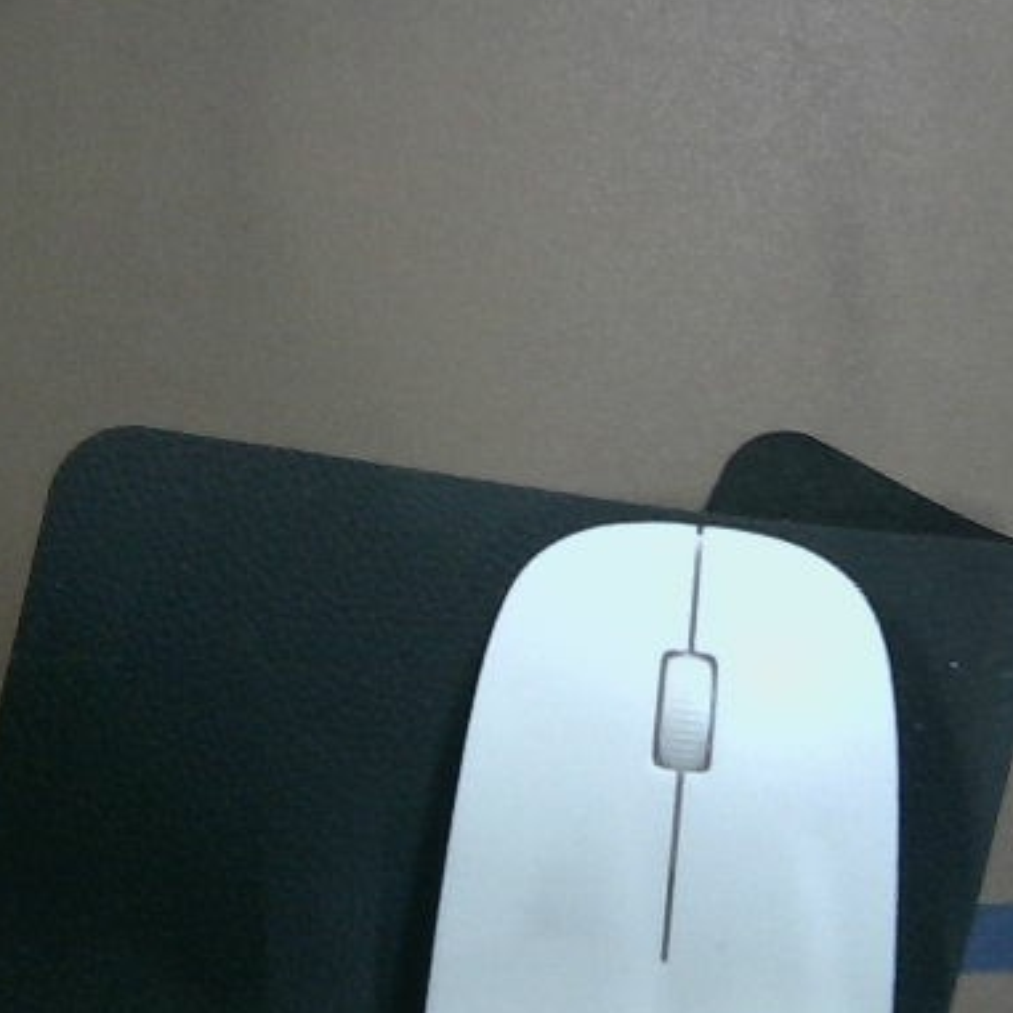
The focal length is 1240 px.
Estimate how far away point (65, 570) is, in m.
0.172
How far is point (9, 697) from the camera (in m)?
0.169
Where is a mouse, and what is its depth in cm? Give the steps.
Position in the image: (671, 857)
Endpoints: (455, 792), (897, 792)
Span in the image = 897 - 455 = 442 px
True span ~ 5.7 cm
Depth = focal length * true span / span in the image = 1240 * 5.7 / 442 = 16.0 cm
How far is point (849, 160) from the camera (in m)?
0.200
